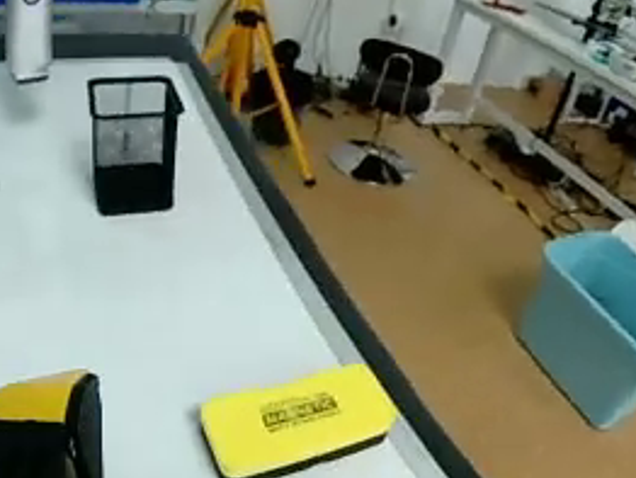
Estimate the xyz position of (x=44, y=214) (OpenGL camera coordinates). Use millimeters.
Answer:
(-243, 13, -408)

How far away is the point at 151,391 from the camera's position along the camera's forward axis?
30.4cm

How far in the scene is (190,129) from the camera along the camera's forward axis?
1.874 ft

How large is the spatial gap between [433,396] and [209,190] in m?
1.018

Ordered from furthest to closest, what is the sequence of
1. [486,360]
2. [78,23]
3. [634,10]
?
[634,10] → [78,23] → [486,360]

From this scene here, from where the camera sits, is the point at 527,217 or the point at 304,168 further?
the point at 527,217

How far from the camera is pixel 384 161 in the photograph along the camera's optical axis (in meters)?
2.173

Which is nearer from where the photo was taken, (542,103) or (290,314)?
(290,314)

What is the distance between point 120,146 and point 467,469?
349mm

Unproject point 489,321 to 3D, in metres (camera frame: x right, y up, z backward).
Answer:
(0.534, -0.274, -1.554)

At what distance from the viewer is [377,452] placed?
29.8 centimetres

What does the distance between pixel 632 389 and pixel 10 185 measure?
1.354 metres

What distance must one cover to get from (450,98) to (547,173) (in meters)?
0.832

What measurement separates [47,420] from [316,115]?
8.260 feet

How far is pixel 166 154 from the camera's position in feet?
1.359

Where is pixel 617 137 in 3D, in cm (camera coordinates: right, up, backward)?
(216.0, 69.1, -319.2)

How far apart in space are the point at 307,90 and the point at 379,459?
6.576 feet

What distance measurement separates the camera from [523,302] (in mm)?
1650

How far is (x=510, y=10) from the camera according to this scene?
222.7cm

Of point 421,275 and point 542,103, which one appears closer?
point 421,275

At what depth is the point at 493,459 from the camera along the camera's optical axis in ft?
3.782

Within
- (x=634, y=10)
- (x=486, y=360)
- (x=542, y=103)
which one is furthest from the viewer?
(x=542, y=103)

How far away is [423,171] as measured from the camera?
2.267 m
